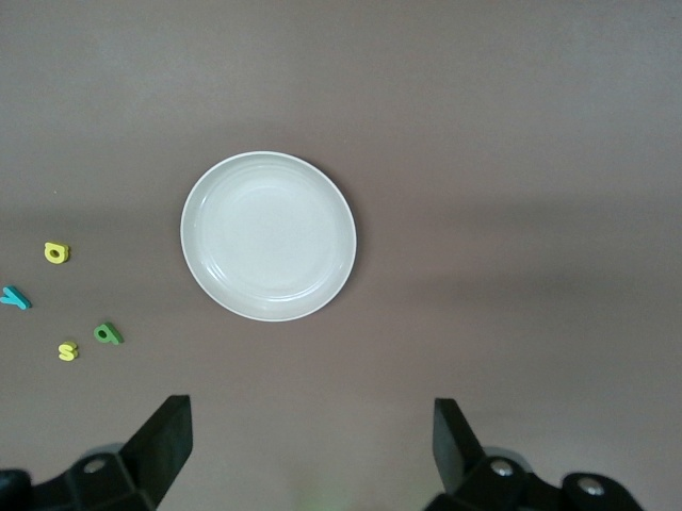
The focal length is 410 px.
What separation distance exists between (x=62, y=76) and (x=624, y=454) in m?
0.841

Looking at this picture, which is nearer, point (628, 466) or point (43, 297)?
point (43, 297)

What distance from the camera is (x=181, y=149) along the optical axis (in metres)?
0.460

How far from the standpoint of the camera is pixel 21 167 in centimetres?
47.4

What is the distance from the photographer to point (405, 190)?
463 millimetres

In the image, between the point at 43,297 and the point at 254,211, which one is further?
the point at 43,297

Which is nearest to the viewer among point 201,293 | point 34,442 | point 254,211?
point 254,211

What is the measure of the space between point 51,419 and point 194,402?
0.217 m

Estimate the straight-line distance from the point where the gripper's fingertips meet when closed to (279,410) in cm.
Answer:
43.4

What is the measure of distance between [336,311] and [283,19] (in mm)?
328

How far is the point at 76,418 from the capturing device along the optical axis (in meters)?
0.584

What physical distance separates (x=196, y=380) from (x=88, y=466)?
1.588 ft

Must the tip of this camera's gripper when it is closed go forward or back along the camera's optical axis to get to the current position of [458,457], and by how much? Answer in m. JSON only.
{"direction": "back", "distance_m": 0.048}

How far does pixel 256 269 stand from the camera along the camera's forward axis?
19.55 inches

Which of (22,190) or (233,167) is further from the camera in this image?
(22,190)

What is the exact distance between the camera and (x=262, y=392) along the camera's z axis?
0.556 meters

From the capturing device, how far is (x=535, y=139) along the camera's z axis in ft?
1.448

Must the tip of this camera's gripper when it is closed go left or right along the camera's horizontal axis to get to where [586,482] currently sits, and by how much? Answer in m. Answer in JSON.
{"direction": "right", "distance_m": 0.068}

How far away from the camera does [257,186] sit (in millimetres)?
465

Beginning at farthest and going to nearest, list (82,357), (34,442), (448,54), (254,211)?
(34,442), (82,357), (254,211), (448,54)

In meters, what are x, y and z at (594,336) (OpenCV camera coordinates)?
(0.312, 0.099, 0.509)

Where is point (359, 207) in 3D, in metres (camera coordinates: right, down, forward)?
(0.018, -0.057, 0.471)

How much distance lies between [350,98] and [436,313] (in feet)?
0.888

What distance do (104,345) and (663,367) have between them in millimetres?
723

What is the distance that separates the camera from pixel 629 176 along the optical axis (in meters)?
0.448

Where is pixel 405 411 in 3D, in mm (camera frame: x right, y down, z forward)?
(83, 208, 555)

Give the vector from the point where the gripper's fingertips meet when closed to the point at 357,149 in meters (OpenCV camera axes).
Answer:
(0.026, -0.178, 0.288)
